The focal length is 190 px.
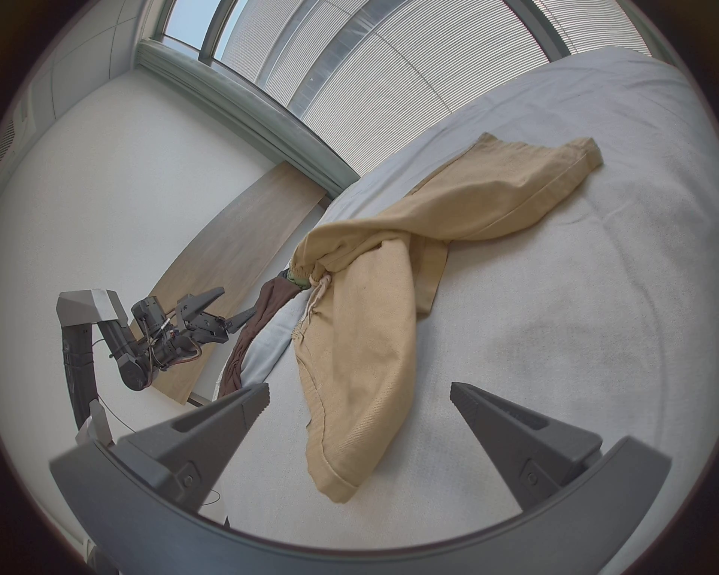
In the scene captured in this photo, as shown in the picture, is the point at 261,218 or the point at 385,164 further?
the point at 261,218

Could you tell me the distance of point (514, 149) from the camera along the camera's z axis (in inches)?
7.17

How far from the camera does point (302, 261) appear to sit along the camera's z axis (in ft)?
1.063

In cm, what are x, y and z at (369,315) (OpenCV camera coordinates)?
(0.7, 1.9, 13.4)

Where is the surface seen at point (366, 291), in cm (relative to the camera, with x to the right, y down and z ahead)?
(0.6, 0.3, 15.3)

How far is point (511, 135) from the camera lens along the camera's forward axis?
203mm

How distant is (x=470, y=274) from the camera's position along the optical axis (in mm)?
150

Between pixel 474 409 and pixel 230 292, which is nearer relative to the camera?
pixel 474 409

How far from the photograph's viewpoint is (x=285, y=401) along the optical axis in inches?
9.81

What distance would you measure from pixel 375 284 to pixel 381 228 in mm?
66

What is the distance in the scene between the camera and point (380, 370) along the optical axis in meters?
0.111

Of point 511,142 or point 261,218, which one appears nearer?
point 511,142

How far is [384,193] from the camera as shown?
47.9cm

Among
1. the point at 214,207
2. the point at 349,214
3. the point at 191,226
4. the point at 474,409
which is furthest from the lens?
the point at 214,207

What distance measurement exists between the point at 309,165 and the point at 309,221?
1.280 feet

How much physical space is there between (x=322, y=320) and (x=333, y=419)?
6.52 inches

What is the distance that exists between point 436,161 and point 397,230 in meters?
0.318

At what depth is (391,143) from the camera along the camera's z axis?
98.7 cm

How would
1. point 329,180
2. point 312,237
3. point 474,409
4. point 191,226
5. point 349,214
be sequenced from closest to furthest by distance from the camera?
point 474,409 < point 312,237 < point 349,214 < point 191,226 < point 329,180

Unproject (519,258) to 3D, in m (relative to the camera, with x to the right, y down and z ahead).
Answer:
(0.120, -0.022, 0.119)

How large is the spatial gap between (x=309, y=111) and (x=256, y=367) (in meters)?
1.429

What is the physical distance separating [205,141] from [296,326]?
4.882ft

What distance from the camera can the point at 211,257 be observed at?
0.804 m
